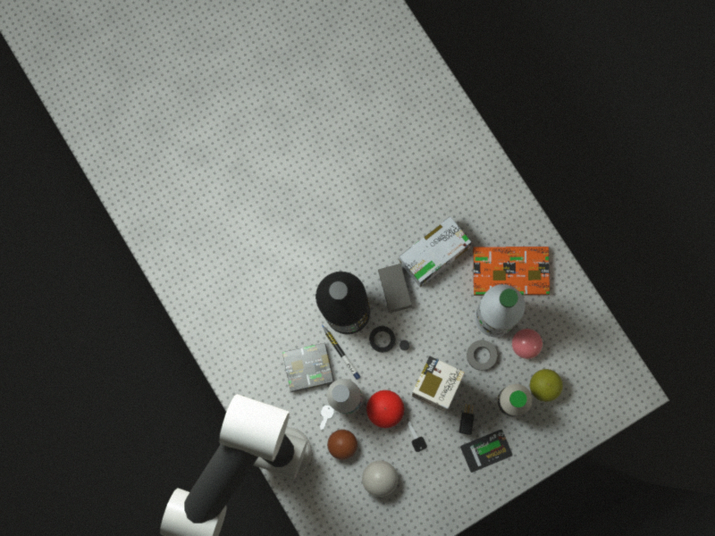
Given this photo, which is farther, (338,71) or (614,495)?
(614,495)

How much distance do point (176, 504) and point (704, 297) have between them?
1.753m

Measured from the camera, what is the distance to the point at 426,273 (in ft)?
7.010

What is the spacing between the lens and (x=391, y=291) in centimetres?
216.3

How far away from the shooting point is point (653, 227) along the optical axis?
3.005m

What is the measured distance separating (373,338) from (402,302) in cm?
8.9

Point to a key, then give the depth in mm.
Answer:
(417, 440), 2156 mm

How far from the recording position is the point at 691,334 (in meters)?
2.959

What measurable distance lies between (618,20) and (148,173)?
1475mm

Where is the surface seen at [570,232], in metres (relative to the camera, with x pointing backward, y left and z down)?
(-3.012, -0.561, -0.093)

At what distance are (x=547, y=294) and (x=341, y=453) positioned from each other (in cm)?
49.1

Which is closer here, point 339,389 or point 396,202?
point 339,389

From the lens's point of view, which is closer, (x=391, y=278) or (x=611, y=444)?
(x=391, y=278)

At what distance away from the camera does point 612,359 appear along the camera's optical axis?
7.113ft

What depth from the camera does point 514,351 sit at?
2.149 meters

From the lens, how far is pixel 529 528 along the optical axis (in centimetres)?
290.2

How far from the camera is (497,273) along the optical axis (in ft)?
7.153

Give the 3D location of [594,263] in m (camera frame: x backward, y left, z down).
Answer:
(-2.997, -0.621, -0.011)
